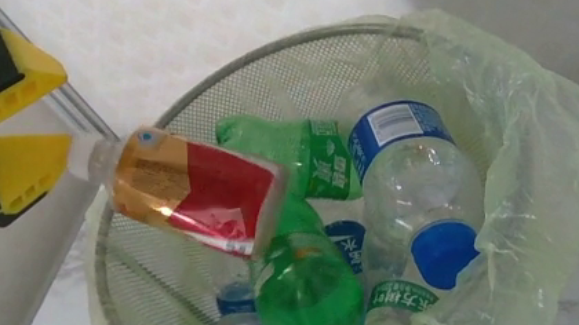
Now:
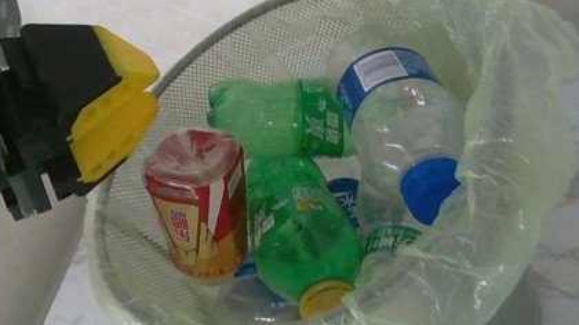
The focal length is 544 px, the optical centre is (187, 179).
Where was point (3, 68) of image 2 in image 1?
moved
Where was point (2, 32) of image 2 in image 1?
moved
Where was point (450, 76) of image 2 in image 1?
[464, 135]
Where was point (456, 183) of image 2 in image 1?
[475, 254]
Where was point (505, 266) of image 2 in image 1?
out of view
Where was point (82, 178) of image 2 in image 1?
moved
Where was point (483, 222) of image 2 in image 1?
[502, 297]
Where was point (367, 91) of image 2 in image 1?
[381, 146]
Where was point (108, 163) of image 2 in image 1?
moved
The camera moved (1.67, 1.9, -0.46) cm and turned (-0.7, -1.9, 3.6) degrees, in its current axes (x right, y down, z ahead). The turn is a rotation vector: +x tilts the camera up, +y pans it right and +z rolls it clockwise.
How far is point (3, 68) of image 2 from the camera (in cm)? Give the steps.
Same point in image 1: it moved, so can't triangulate
Estimated depth ≈ 25.3 cm
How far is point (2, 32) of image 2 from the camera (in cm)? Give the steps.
Same point in image 1: it moved, so can't triangulate
Estimated depth ≈ 29.7 cm
